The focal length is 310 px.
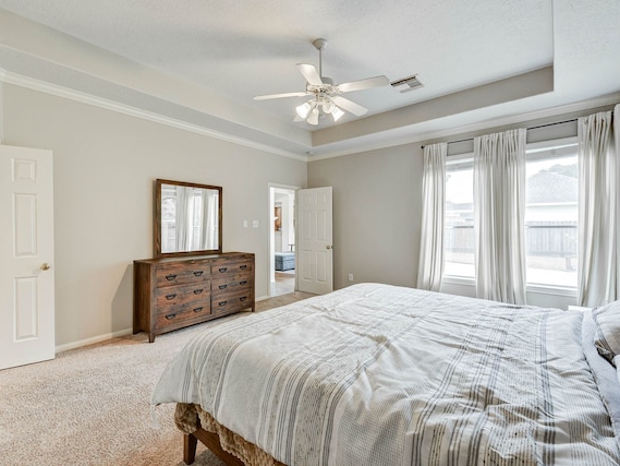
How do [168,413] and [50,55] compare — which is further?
[50,55]

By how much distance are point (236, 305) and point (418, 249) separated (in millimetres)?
2851

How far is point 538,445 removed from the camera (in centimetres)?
85

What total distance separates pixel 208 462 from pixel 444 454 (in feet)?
4.60

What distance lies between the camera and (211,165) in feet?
14.7

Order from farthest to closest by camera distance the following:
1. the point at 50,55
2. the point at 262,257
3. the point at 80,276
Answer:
the point at 262,257, the point at 80,276, the point at 50,55

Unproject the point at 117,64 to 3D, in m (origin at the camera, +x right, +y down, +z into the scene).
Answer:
(-1.91, -1.66, 2.96)

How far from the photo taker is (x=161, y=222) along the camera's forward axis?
3879mm

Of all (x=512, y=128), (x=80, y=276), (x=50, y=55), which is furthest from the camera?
(x=512, y=128)

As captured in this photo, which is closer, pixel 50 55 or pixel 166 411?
pixel 166 411

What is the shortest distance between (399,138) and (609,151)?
7.91ft

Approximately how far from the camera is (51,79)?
284 centimetres

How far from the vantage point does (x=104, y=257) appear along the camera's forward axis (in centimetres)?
340

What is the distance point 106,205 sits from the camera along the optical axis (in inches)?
135

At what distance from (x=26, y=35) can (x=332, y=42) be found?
2.55m

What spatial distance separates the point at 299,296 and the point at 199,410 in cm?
412

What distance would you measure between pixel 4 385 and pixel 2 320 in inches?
24.0

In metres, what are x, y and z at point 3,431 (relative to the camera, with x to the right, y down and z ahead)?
(-1.94, 1.25, 1.87)

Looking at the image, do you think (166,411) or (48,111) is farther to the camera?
(48,111)

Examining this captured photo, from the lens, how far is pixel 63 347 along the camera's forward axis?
3.09m

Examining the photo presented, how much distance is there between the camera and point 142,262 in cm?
351

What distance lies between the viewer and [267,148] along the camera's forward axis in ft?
17.3

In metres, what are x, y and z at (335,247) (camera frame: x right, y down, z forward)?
(0.46, 0.27, 5.73)
